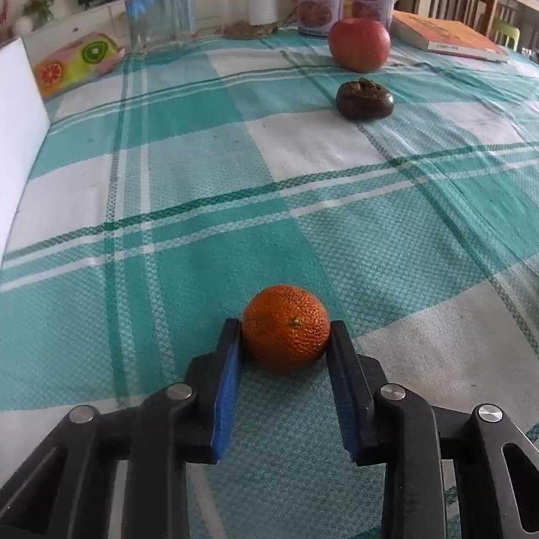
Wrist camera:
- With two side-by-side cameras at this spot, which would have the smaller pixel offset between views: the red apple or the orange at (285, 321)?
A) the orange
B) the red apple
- B
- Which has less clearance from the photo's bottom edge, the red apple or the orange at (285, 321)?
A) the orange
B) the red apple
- A
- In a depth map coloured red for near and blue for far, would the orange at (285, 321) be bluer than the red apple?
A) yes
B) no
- B
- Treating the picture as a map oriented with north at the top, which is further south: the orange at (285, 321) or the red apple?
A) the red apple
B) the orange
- B
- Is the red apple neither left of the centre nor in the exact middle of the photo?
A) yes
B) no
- A
